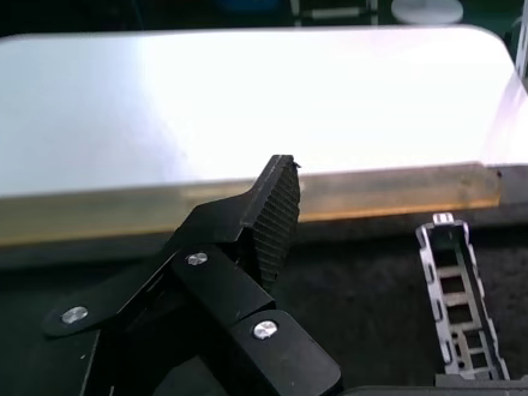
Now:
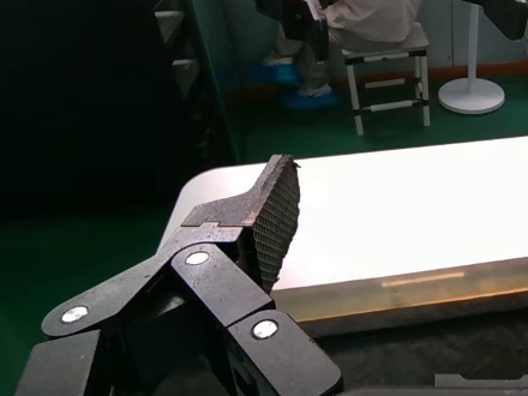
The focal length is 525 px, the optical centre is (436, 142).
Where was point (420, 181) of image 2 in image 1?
[287, 68]
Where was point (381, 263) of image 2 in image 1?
[196, 167]
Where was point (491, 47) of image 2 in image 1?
out of view
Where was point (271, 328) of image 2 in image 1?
on the gripper
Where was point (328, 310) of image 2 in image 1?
[86, 226]
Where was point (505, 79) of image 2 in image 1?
out of view
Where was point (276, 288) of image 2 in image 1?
[31, 193]
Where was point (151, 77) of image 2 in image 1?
out of view
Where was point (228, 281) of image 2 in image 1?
on the gripper
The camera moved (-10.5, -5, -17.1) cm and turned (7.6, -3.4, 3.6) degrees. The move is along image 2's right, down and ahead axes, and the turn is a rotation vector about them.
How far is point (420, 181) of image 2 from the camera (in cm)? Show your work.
In image 1: (287, 68)
Lens distortion: small
Without the rotation = (287, 68) rotated by (-7.6, 3.4, -3.6) degrees = (319, 147)
Parallax in x = 319 − 420 = -101 px
Pixels from centre = 319 − 436 = -117 px
Depth = (focal length × move right − pixels from centre × move ahead) ÷ parallax = (525 × (-10.5) − (-117) × (-17.1)) ÷ (-101) = (-5512.5 − 2000.7) ÷ (-101) = -7513.2 ÷ (-101) = 74.4 cm
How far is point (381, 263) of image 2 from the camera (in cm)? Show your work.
In image 1: (196, 167)
Lens distortion: small
Without the rotation = (196, 167) rotated by (-7.6, 3.4, -3.6) degrees = (233, 250)
Parallax in x = 233 − 381 = -148 px
Pixels from centre = 233 − 436 = -203 px
Depth = (focal length × move right − pixels from centre × move ahead) ÷ parallax = (525 × (-10.5) − (-203) × (-17.1)) ÷ (-148) = (-5512.5 − 3471.3) ÷ (-148) = -8983.8 ÷ (-148) = 60.7 cm
